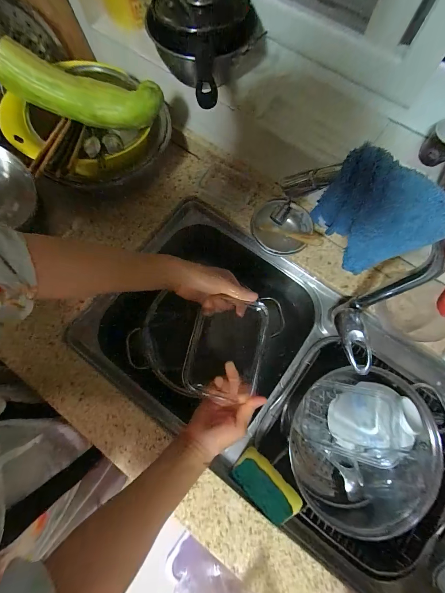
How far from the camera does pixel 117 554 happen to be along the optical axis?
0.924 ft

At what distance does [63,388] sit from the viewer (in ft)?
1.502

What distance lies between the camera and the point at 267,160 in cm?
51.7

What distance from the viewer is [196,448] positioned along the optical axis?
0.357 m

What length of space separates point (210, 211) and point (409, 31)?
40.6 centimetres

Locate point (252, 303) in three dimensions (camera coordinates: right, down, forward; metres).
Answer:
(0.047, 0.010, 0.398)

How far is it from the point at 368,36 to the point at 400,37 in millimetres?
44

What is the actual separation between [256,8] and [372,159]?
407 mm

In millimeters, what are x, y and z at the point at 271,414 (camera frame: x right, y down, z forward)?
(92, 224, 487)

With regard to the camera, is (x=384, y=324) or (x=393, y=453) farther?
(x=384, y=324)

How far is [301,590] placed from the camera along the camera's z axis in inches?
15.06

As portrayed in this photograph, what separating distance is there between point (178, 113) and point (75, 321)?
481 millimetres

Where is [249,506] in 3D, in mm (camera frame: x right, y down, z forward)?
(44, 340, 416)

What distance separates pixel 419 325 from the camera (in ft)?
1.618

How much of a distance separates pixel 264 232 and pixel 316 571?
575mm

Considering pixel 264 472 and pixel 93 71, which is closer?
pixel 264 472

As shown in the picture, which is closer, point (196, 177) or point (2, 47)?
point (2, 47)

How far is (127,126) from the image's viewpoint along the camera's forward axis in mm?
470

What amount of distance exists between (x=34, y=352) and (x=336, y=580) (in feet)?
2.028

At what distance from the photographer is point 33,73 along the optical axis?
41.7 cm

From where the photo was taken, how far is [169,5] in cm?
40.5
